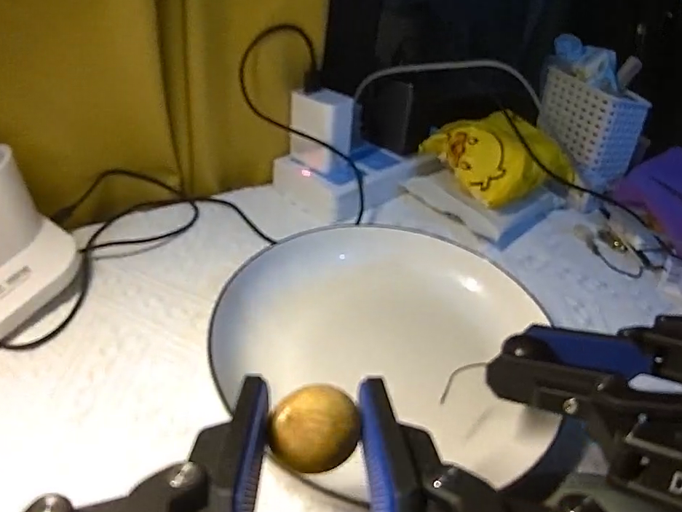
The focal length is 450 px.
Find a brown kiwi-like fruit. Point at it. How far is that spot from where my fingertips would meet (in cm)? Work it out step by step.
Where the fingertips would meet: pixel (310, 398), depth: about 13.1 cm
Brown kiwi-like fruit: pixel (315, 427), depth: about 10.0 cm
Forward = object depth - fingertip depth = 10.0 - 13.1 = -3.1 cm
Right of the fingertips: about 0.1 cm
Down from the fingertips: about -0.1 cm
Straight-line distance = sqrt(forward^2 + right^2 + down^2) = sqrt((-3.1)^2 + 0.1^2 + (-0.1)^2) = 3.1 cm
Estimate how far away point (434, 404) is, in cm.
20.5
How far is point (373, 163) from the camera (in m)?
0.350
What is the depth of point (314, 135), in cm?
31.7
